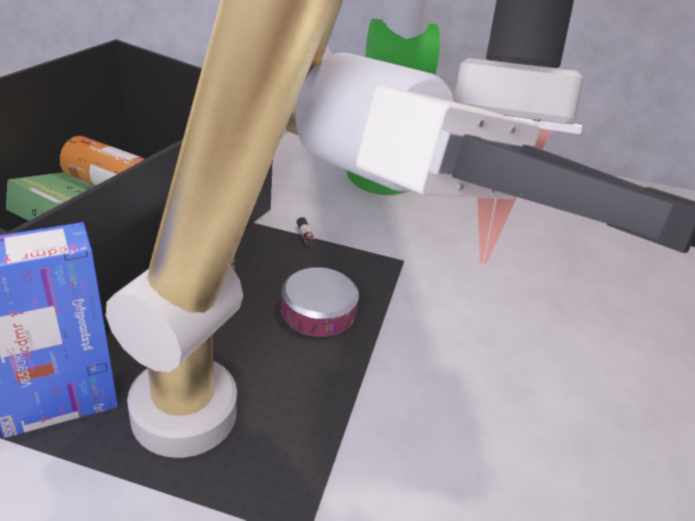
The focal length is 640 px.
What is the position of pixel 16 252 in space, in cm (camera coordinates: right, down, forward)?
(-24.4, -0.6, 46.8)

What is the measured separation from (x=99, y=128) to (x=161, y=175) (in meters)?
0.309

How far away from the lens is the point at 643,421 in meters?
0.653

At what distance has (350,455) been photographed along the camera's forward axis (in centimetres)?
58.1

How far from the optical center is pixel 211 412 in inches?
21.89

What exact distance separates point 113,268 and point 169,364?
0.190 metres

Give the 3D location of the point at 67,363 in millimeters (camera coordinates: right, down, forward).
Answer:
(-235, 87, 535)

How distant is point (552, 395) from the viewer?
0.667 metres

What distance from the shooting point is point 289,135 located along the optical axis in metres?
1.066

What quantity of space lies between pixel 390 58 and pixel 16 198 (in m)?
0.494

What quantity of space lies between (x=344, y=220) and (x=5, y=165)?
432mm

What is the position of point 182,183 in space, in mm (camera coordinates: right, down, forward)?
(-103, -48, 396)

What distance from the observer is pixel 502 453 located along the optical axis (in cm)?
60.2

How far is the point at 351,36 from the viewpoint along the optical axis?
1.032 metres

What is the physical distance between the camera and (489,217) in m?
0.471

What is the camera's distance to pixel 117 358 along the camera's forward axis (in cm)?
63.9
